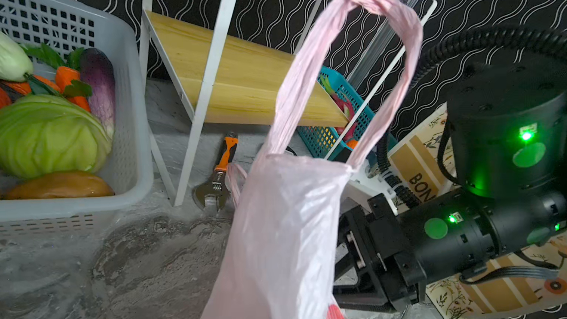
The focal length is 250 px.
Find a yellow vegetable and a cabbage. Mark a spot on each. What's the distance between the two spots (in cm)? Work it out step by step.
Yellow vegetable: at (65, 184), depth ≈ 25.3 cm
Cabbage: at (45, 136), depth ≈ 25.2 cm
Difference in the image plane ≈ 4.9 cm
Depth difference = 25.3 − 25.2 = 0.1 cm
Straight-line distance = √(difference in the image plane² + depth difference²) = √(4.9² + 0.1²) = 4.9 cm
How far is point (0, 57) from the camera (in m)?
0.294
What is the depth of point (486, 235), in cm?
17.5
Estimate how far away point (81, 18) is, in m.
0.378
